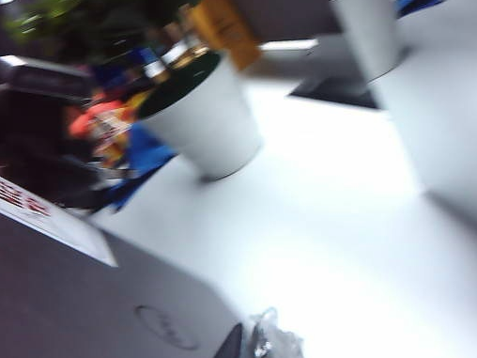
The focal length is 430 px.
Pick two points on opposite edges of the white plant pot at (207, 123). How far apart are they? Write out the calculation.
Real span ≈ 16.3 cm
Edges: (173, 76), (243, 165)
Apparent span = √((243 - 173)² + (165 - 76)²) = 113 px
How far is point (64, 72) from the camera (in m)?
0.374
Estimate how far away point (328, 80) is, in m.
0.692
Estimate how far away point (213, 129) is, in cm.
54.3
